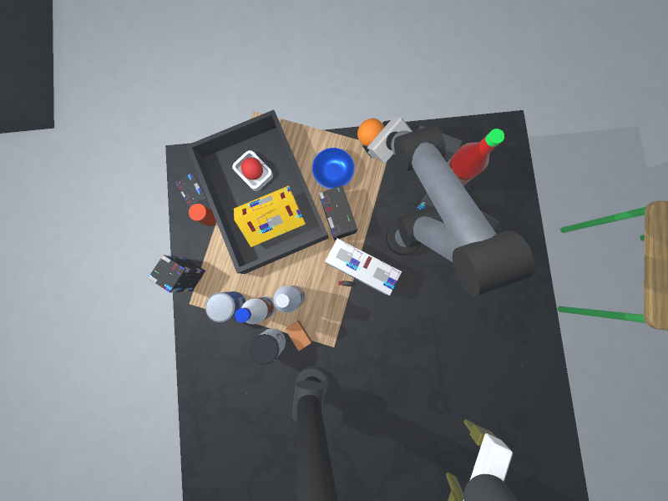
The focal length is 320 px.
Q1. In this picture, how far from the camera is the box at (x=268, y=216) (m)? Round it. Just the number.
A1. 0.84

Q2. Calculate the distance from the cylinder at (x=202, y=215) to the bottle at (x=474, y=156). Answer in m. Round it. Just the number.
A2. 0.68

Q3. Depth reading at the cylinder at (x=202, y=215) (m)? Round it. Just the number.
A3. 0.85

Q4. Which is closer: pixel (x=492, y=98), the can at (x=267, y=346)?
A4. can at (x=267, y=346)

